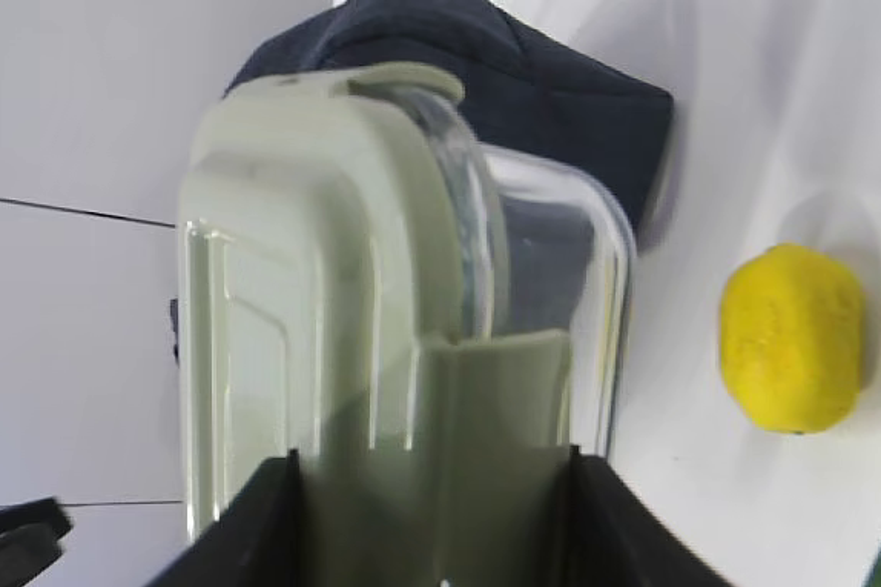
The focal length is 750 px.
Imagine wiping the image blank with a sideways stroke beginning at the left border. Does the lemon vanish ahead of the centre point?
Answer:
No
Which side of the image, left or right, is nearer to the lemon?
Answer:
Right
